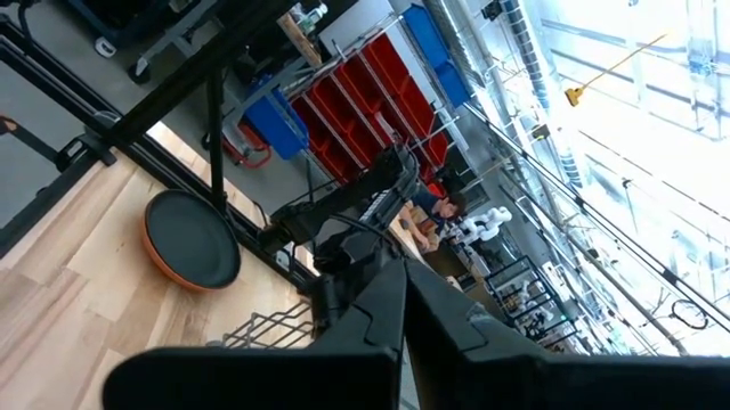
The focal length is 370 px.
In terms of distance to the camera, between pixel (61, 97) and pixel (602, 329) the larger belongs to pixel (602, 329).
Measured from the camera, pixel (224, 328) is 24.3 inches away.
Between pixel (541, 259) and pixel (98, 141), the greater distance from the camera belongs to pixel (541, 259).
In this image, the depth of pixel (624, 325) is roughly 189.4 inches.
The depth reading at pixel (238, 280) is 28.5 inches.
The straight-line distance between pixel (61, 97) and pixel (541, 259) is 227.7 inches.
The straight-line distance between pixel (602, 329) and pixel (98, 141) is 235.5 inches.
